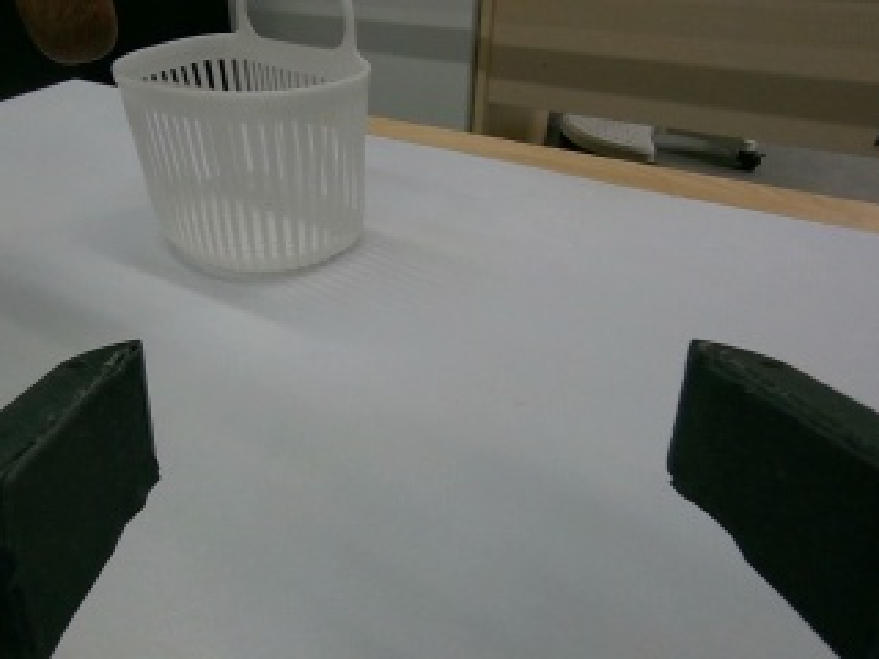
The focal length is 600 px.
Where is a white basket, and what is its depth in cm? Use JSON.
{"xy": [245, 152], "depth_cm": 27.1}
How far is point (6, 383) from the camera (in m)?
0.257
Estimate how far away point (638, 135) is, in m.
1.784
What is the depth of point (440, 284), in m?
0.309
